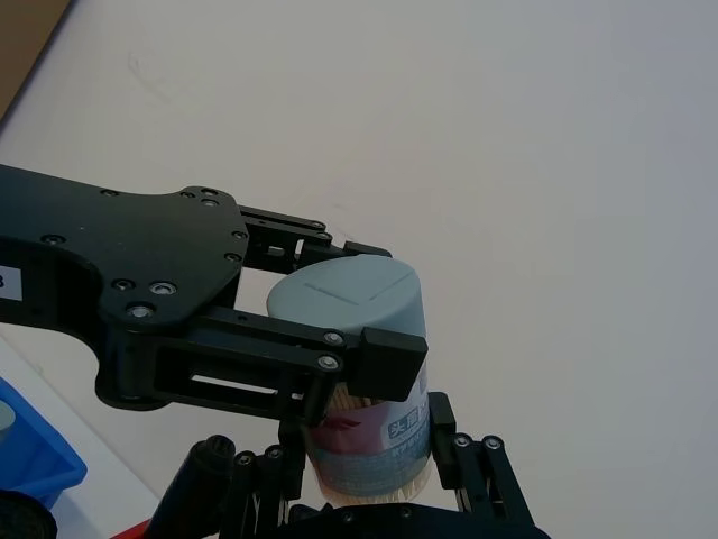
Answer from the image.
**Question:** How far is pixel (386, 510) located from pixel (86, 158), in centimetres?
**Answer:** It's about 65.0 cm.

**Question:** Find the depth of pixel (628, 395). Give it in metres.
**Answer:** Maybe 0.358 m.

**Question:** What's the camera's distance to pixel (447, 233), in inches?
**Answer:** Looks like 16.8 in.

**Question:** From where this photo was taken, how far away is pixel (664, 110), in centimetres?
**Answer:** 37.7 cm, roughly.

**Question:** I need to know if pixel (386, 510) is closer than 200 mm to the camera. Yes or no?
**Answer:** yes

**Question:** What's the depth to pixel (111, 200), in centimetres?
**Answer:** I'd estimate 11.2 cm.

